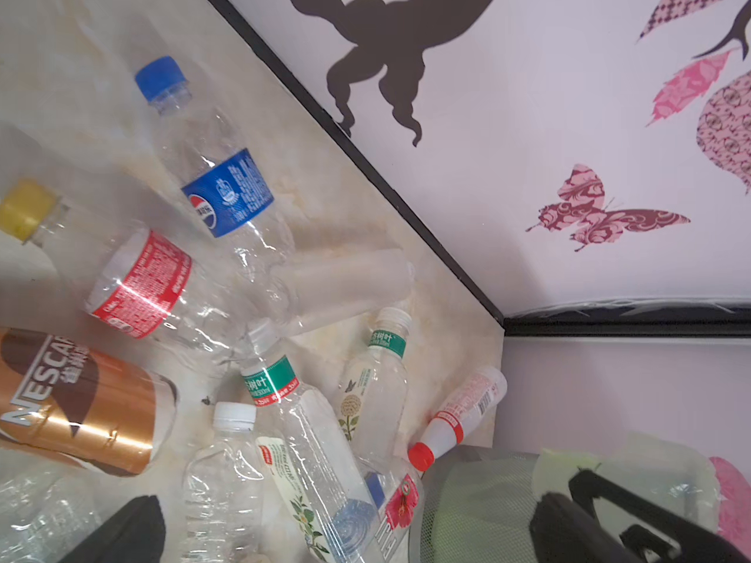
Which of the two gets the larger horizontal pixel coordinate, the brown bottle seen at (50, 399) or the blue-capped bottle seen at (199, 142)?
The blue-capped bottle.
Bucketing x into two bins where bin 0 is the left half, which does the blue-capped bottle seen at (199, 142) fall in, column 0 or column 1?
Column 0.
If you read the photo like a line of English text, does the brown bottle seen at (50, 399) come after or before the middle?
Before.
